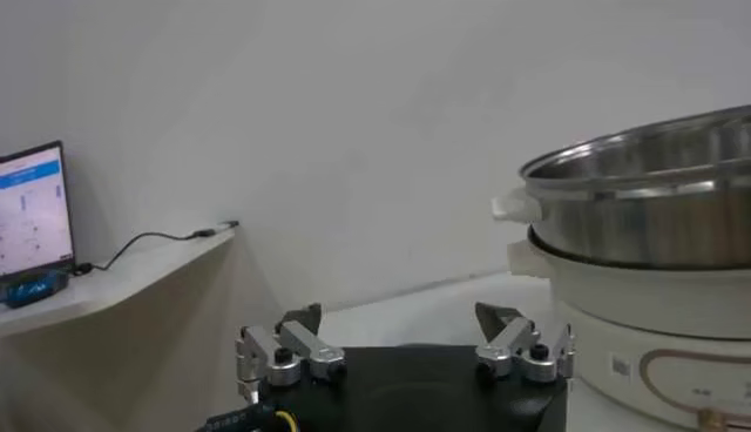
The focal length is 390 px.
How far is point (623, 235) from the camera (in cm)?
28.8
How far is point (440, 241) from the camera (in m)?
0.722
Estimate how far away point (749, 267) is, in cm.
24.6
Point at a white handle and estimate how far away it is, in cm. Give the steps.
Location: (518, 207)
Opposite edges: (492, 206), (540, 206)
Size in pixels = 540 − 492 = 48 px
Physical size ≈ 4.8 cm
Depth = focal length × physical size ÷ size in pixels = 390 × 4.8 ÷ 48 = 39.0 cm
